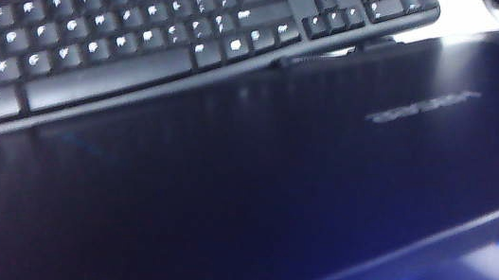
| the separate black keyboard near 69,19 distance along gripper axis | 224 millimetres |
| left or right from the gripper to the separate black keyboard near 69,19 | Left |
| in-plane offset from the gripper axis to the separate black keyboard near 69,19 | 122 millimetres to the left / 29 millimetres down |
